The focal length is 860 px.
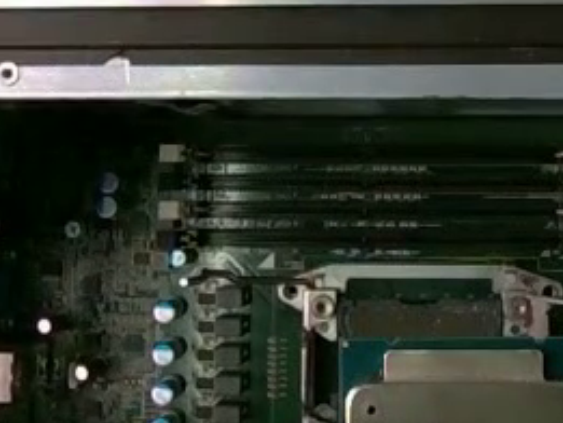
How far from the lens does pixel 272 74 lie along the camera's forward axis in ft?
0.555

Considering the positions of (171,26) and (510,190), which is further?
(510,190)

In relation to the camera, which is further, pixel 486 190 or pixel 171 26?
pixel 486 190

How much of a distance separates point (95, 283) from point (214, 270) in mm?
45

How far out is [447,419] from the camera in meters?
0.152

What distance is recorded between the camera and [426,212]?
1.016 ft

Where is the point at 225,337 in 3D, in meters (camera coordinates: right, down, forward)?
(-0.019, 0.045, 0.322)

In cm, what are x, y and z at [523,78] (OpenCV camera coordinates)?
(4.7, -2.6, 16.0)

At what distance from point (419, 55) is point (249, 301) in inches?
6.92

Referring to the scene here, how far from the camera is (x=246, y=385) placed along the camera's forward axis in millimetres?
324

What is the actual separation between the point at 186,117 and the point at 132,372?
0.314 ft

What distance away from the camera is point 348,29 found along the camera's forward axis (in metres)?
0.165

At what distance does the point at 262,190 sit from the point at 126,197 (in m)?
0.052

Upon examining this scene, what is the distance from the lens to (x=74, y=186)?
33.5 cm

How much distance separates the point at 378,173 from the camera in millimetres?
313

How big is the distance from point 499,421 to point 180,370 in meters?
0.196

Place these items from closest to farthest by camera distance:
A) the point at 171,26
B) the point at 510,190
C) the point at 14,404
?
the point at 171,26, the point at 510,190, the point at 14,404

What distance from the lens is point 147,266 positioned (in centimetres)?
33.1

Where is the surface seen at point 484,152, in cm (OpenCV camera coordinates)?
(7.4, -2.1, 30.5)

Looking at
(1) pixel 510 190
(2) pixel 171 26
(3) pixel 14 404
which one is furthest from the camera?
(3) pixel 14 404

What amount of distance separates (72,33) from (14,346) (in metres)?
0.172

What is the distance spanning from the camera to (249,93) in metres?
0.171
